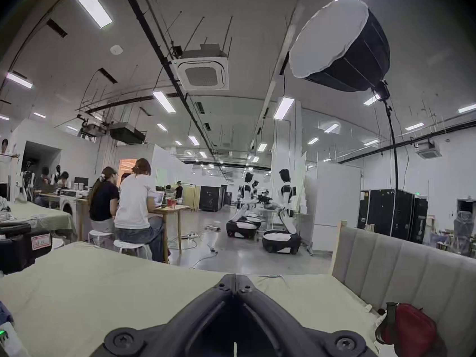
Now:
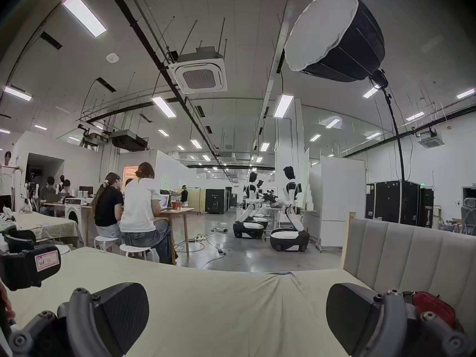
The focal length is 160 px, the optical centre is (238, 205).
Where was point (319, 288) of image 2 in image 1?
[306, 293]
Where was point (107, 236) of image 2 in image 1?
[101, 230]
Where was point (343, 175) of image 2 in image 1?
[338, 181]
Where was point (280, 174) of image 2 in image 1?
[276, 176]
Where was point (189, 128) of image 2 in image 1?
[187, 124]
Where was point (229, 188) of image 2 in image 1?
[224, 186]
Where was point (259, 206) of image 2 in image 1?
[253, 206]
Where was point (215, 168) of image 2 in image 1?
[211, 165]
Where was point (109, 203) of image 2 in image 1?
[105, 198]
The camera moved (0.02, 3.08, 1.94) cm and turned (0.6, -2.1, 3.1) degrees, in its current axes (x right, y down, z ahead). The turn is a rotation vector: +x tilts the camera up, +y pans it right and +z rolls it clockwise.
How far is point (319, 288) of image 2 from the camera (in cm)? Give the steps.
Match in image 1: (306, 293)
Lens distortion: too large to triangulate
Depth by eye ~ 66.6 cm
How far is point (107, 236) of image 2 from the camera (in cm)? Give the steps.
Match in image 1: (101, 230)
Lens distortion: too large to triangulate
Depth by eye ~ 130.5 cm
